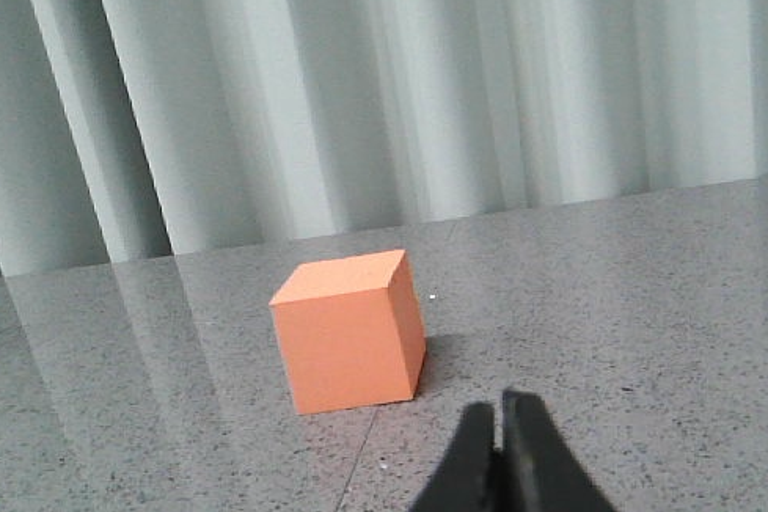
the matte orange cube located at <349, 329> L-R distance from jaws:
7 cm to the left
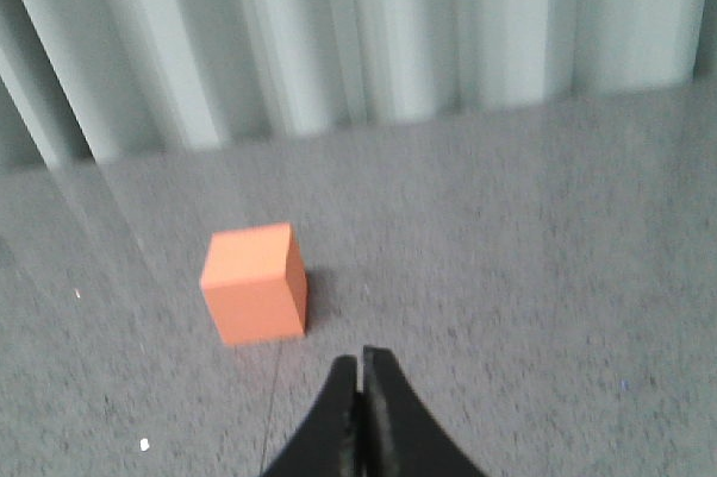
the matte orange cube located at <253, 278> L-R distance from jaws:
7 cm to the left
